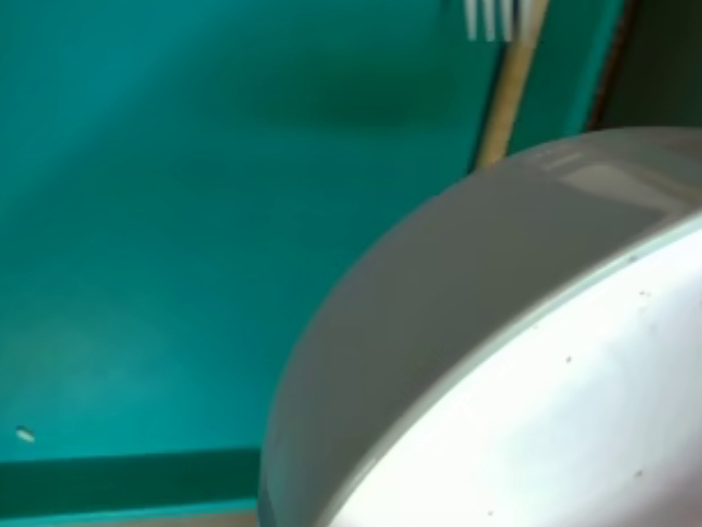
the surface at <624, 505> camera depth (m): 0.141
which farther the surface at <682, 392> vs the surface at <567, 60>: surface at <567, 60>
real distance the surface at <682, 392> to the surface at <624, 505> (m): 0.025
distance between the surface at <44, 217> and the surface at <675, 162> (m): 0.158
